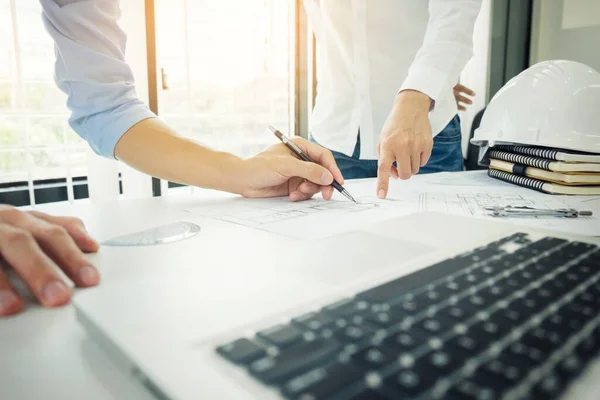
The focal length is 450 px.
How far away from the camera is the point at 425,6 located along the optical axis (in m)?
1.12

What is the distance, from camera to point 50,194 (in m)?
2.03

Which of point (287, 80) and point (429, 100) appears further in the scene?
point (287, 80)

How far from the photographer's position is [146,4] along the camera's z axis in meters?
1.68

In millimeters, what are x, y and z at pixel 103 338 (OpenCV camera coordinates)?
(-114, 81, 259)

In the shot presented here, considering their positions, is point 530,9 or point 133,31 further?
point 530,9

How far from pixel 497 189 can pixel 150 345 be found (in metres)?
0.80

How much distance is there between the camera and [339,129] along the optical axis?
4.11 feet

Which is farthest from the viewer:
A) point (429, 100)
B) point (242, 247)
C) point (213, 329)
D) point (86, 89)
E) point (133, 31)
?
point (133, 31)

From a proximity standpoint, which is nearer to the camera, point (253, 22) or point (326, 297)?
point (326, 297)

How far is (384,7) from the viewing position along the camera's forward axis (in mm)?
1129

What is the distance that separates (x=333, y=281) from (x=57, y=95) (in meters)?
1.86

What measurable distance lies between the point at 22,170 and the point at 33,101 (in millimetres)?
319

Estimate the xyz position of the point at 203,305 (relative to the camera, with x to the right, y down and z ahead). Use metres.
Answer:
(-0.06, 0.07, 0.30)

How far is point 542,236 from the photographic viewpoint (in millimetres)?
428

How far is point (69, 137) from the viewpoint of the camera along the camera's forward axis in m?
1.91

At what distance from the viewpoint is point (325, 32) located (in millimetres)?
1237

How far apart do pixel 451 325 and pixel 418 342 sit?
0.03m

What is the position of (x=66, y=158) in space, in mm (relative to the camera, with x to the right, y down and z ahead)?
(-1016, -181, 1938)

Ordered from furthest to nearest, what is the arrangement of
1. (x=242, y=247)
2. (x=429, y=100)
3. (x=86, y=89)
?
1. (x=429, y=100)
2. (x=86, y=89)
3. (x=242, y=247)

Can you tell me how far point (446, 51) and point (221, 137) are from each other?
1.46m

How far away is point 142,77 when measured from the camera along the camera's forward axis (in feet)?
5.49

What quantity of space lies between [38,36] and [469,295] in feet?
6.40
